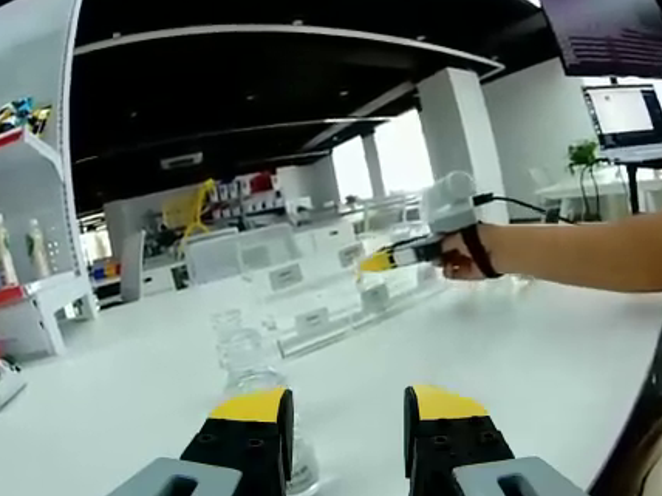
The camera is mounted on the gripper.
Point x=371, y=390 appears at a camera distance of 0.31 meters.
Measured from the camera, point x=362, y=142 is 5.68 meters away.
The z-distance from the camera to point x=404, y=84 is 4.72 meters.
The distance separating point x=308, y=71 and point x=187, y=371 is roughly 4.23 meters.
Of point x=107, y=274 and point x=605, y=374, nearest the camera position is point x=605, y=374.
